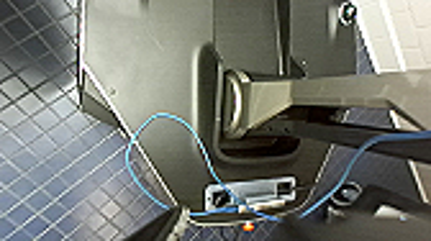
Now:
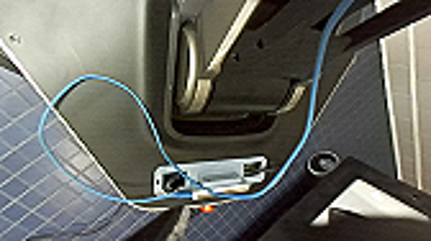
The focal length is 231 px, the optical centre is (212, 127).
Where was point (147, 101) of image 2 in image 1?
[200, 131]
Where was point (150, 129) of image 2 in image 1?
[201, 152]
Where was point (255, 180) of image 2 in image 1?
[288, 198]
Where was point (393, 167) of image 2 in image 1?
[419, 197]
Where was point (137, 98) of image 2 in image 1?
[192, 129]
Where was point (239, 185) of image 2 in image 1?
[277, 201]
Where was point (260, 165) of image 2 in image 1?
[290, 185]
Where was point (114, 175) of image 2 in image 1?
[175, 193]
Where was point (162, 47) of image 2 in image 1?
[211, 90]
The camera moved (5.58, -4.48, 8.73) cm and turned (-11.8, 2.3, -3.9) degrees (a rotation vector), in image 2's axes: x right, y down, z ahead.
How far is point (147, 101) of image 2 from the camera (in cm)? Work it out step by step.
Same point in image 1: (200, 131)
Lens distortion: small
Corrected for the turn = (200, 131) rotated by (11.8, -2.3, 3.9) degrees = (192, 82)
Parallax in x = 192 − 147 = 45 px
Pixels from centre = 192 − 212 = -20 px
Depth = (focal length × move right − pixels from centre × move ahead) / parallax = (231 × 5.58 − (-20) × 8.73) / 45 = (1288.98 − (-174.6)) / 45 = 1463.58 / 45 = 32.5 cm
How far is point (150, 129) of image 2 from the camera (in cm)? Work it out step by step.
Same point in image 1: (201, 152)
Lens distortion: small
Corrected for the turn = (201, 152) rotated by (11.8, -2.3, 3.9) degrees = (192, 103)
Parallax in x = 192 − 150 = 42 px
Pixels from centre = 192 − 212 = -20 px
Depth = (focal length × move right − pixels from centre × move ahead) / parallax = (231 × 5.58 − (-20) × 8.73) / 42 = (1288.98 − (-174.6)) / 42 = 1463.58 / 42 = 34.8 cm
